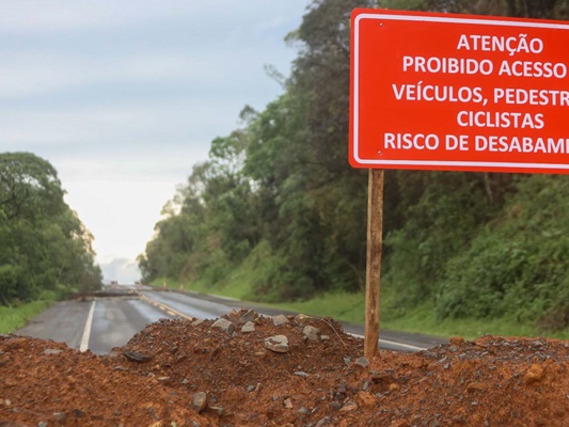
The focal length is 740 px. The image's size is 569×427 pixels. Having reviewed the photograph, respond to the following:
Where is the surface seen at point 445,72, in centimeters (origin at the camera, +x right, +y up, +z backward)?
(175, 154, -799)

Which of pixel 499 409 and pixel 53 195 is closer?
pixel 499 409

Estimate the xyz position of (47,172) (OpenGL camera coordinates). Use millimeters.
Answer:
(-14228, 2469, -44684)

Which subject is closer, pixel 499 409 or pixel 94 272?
pixel 499 409

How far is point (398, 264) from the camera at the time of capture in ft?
106

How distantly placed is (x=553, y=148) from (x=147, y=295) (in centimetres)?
4863

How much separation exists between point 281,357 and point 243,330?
985 millimetres

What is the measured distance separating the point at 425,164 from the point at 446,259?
69.4ft

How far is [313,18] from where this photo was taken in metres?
30.9

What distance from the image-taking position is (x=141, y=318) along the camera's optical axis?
86.2 ft

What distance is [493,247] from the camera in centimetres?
2532

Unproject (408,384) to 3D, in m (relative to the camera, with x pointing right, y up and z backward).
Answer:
(1.16, -1.60, -6.88)

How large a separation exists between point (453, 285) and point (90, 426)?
2073 cm

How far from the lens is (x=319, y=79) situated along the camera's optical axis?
31288mm

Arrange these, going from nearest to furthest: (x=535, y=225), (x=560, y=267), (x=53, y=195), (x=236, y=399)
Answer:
(x=236, y=399) → (x=560, y=267) → (x=535, y=225) → (x=53, y=195)

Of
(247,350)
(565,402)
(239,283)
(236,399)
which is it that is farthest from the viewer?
(239,283)

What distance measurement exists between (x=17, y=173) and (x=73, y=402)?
114ft

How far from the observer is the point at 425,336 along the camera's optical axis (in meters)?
20.5

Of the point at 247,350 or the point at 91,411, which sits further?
the point at 247,350

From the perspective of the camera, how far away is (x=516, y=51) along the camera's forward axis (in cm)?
810

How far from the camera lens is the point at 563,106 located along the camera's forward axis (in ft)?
26.6

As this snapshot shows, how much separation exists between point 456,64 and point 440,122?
2.19ft

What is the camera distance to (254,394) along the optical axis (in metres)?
7.77
